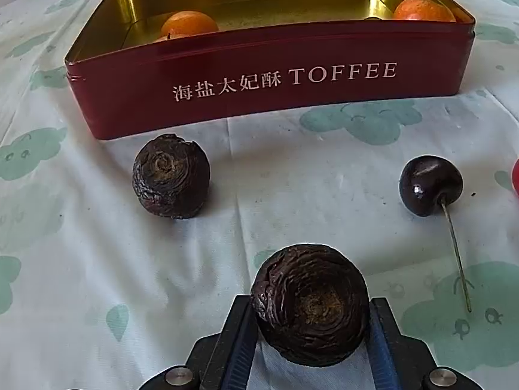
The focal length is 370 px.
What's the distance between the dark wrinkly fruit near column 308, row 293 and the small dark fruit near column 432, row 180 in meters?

0.073

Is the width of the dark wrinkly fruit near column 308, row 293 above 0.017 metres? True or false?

true

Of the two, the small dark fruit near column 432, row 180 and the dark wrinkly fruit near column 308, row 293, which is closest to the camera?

dark wrinkly fruit

